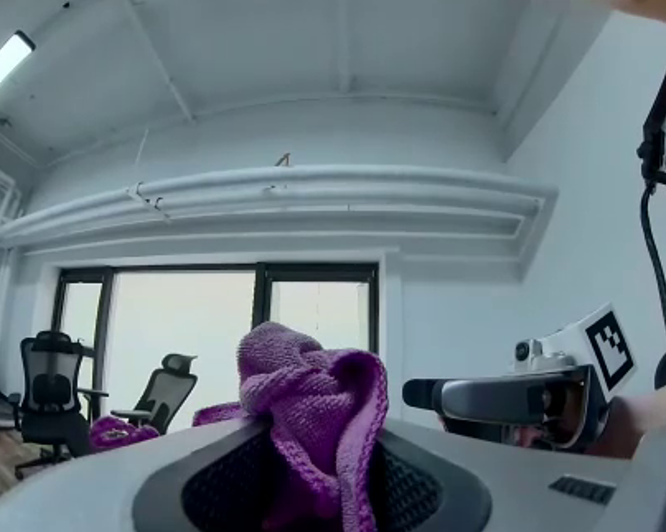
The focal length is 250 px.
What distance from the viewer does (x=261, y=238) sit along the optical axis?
1692mm

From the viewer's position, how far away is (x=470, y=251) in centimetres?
167.9

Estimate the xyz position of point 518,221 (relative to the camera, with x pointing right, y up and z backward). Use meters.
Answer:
(1.371, 0.350, -1.647)

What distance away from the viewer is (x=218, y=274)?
1.959m

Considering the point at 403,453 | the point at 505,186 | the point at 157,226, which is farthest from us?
the point at 157,226

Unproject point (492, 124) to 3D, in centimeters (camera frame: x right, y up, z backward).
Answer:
(140.7, 126.2, -190.0)

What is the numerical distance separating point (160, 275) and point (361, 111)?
88.74 inches

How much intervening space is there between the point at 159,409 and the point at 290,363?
1905 millimetres

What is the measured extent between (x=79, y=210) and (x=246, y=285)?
142.4 centimetres

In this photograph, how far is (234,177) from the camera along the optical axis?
1.238m

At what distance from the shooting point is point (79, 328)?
5.886ft

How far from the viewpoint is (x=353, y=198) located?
1.441 meters

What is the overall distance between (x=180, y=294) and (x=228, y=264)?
52.9 cm

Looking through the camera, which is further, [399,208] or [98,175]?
[98,175]

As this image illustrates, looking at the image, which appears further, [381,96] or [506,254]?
[381,96]

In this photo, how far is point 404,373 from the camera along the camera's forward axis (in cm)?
144.8

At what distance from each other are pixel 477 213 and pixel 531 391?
5.677 ft

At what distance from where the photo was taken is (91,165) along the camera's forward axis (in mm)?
1855

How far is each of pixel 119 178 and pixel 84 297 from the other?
1326mm

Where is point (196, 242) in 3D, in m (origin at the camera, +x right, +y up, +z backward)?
(-1.005, 0.188, -1.695)

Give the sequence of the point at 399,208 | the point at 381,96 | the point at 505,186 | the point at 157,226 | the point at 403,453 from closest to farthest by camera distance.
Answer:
1. the point at 403,453
2. the point at 505,186
3. the point at 399,208
4. the point at 157,226
5. the point at 381,96

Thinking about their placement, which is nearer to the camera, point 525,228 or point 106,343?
point 525,228

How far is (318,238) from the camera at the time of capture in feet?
5.511
